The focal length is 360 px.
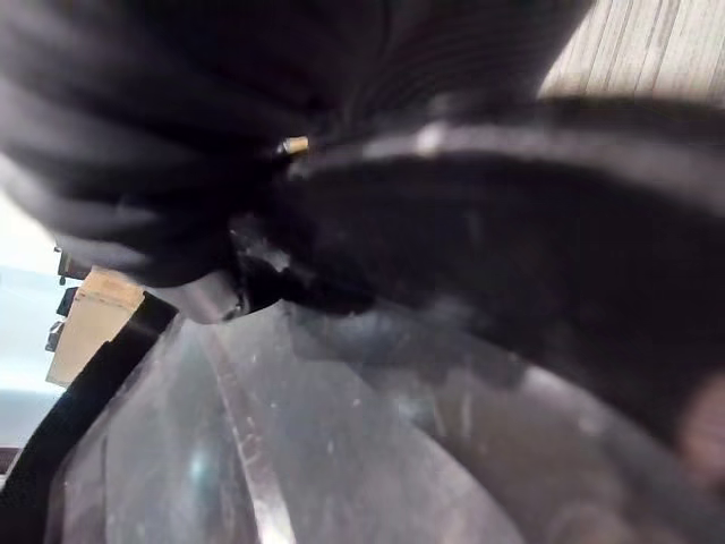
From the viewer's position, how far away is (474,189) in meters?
0.063

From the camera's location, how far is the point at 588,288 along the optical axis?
6.4 cm

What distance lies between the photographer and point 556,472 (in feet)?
0.204

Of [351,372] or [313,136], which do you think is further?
[351,372]

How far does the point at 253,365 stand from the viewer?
109 mm

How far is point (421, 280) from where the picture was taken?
7.9 cm

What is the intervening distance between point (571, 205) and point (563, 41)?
3.6cm

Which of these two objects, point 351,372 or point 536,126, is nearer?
point 536,126

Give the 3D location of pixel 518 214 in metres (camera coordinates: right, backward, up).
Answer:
(0.031, -0.064, 0.013)

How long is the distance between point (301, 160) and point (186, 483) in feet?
0.287

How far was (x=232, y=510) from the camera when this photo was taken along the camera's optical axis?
86 mm

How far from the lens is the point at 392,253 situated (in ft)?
0.254

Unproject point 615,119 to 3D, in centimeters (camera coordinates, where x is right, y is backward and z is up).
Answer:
(7.0, -9.2, 4.4)

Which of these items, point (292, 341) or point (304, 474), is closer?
point (304, 474)

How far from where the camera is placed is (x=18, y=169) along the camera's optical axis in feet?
0.296

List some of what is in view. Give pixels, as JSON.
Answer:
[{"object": "clear box wall", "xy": [340, 452]}]

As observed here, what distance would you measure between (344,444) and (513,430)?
3.5cm

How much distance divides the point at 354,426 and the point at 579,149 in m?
0.070
